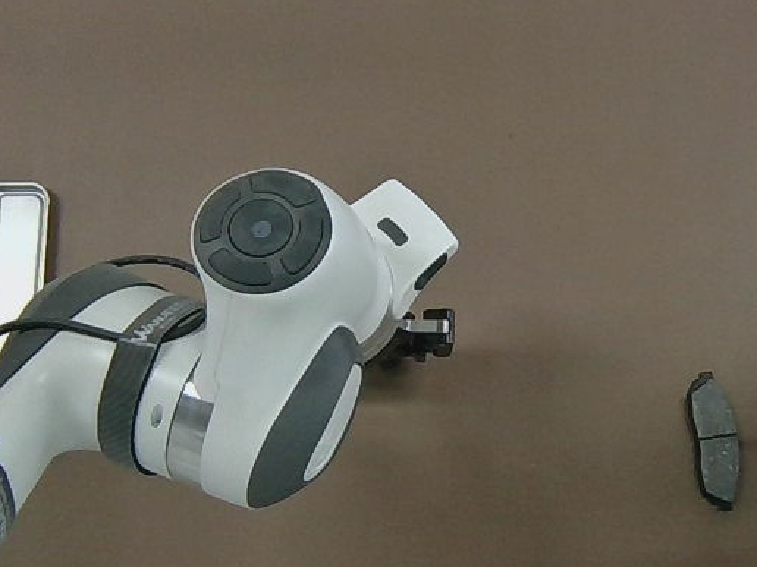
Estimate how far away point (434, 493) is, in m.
0.860
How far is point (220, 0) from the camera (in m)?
0.922
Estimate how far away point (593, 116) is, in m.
0.905
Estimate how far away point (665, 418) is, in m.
0.870
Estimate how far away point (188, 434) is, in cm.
52.6
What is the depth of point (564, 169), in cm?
89.6
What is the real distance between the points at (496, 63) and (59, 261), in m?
0.425
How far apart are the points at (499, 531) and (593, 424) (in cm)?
12.2
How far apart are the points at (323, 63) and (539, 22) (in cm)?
20.0
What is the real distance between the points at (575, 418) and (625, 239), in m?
0.165
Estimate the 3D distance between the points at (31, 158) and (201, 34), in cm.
18.7
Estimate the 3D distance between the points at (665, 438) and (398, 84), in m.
0.396
